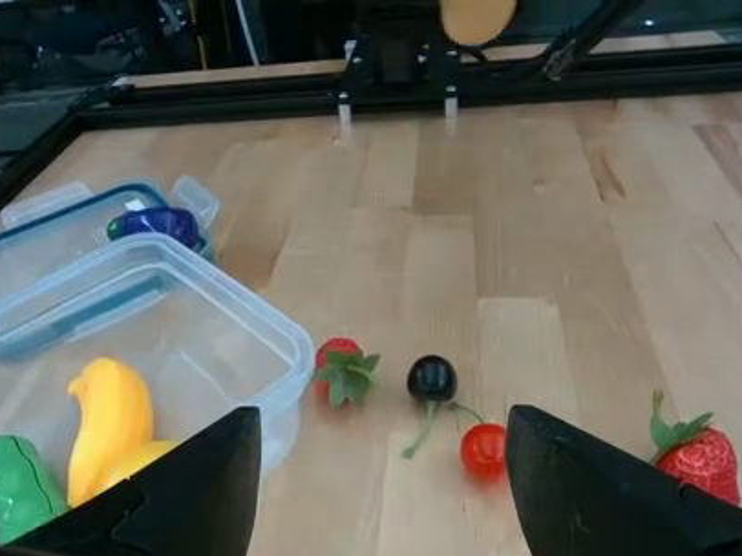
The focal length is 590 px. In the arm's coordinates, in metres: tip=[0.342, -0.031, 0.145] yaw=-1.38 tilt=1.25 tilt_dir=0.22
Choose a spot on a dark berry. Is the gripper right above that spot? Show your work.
Dark berry: at (432, 379)
Where the gripper would land: below the picture
Offset right in the picture ≈ 0.027 m
Offset up in the picture ≈ 0.147 m
Picture right, in the arm's axes = (cos(yaw), sin(yaw)) = (cos(-1.38), sin(-1.38)) = (0.190, -0.982)
Picture up, in the arm's axes = (-sin(yaw), cos(yaw)) = (0.982, 0.190)
Move = offset right · picture right + offset up · picture up = 0.027 · (0.190, -0.982) + 0.147 · (0.982, 0.190) = (0.149, 0.001) m
New position = tip + move = (0.342, -0.031) + (0.149, 0.001) = (0.491, -0.030) m
Distance to move = √(0.149² + 0.001²) = 0.149 m
Lined up (within 0.02 m)? 0.149 ≥ 0.02, so no
